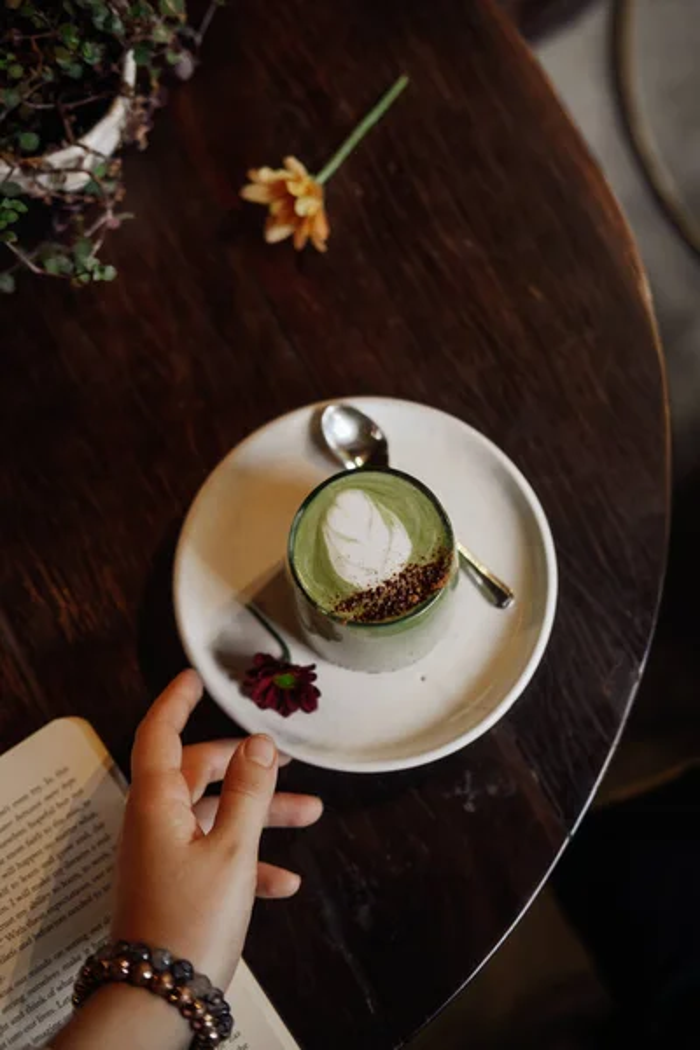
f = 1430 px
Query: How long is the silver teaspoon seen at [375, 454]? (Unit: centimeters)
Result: It measures roughly 13.3 cm.
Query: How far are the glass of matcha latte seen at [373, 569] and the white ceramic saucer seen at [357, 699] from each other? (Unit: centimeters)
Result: It comes to 7.2 cm.
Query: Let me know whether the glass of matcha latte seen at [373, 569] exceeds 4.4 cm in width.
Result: Yes
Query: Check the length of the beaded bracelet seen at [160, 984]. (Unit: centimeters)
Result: My estimate is 6.4 cm.
